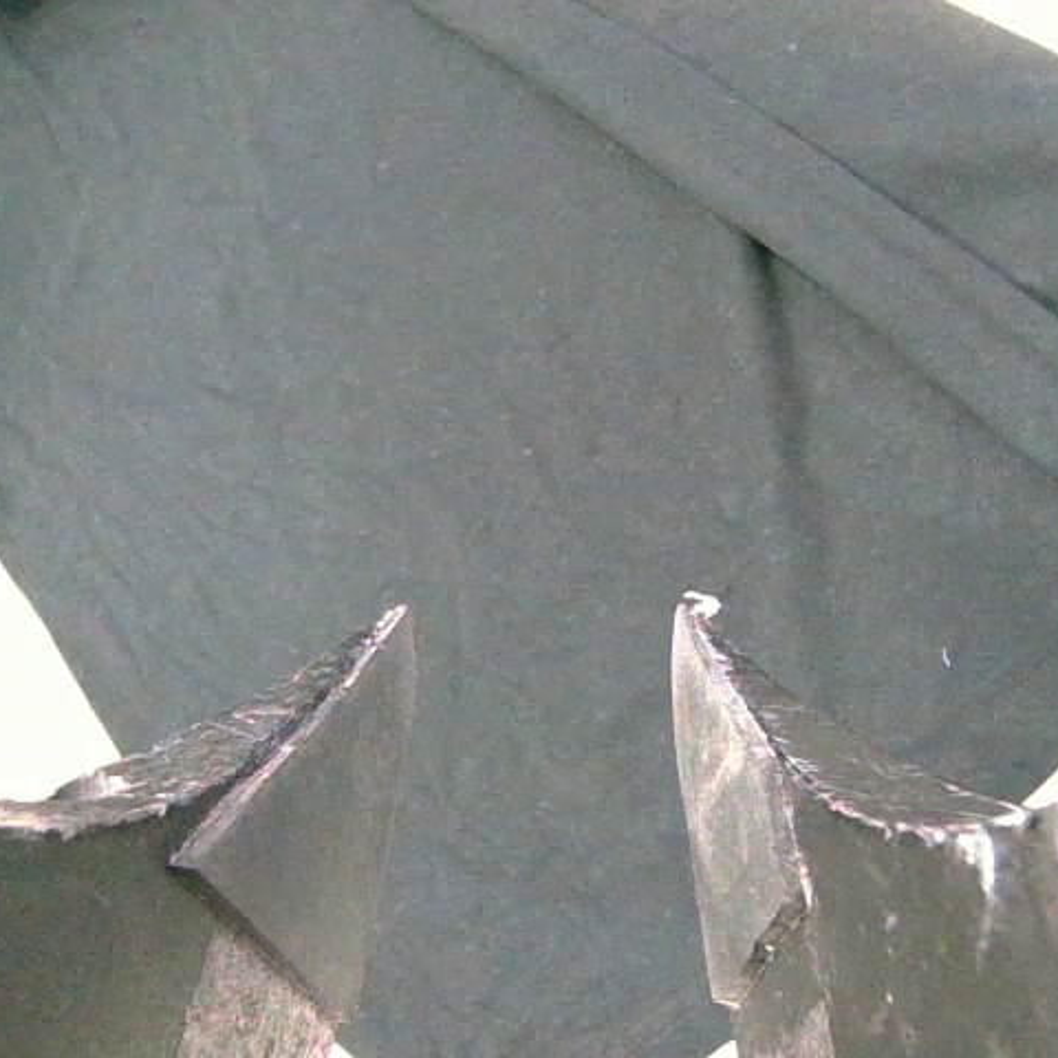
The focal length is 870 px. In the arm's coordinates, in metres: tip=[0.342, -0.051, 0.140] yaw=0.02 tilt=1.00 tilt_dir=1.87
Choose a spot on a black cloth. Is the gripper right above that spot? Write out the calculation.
Black cloth: at (525, 320)
Spot straight below the gripper: (726, 611)
Gap right in the picture ≈ -0.069 m
Gap up in the picture ≈ 0.099 m
Picture right, in the arm's axes = (cos(yaw), sin(yaw)) = (cos(0.02), sin(0.02)) = (1.000, 0.020)
Picture up, in the arm's axes = (-sin(yaw), cos(yaw)) = (-0.020, 1.000)
Move = gap right · picture right + gap up · picture up = -0.069 · (1.000, 0.020) + 0.099 · (-0.020, 1.000) = (-0.071, 0.098) m
New position = tip + move = (0.342, -0.051) + (-0.071, 0.098) = (0.271, 0.047) m
Length of the move = √((-0.071)² + 0.098²) = 0.121 m
Lined up (within 0.02 m)? 0.121 ≥ 0.02, so no
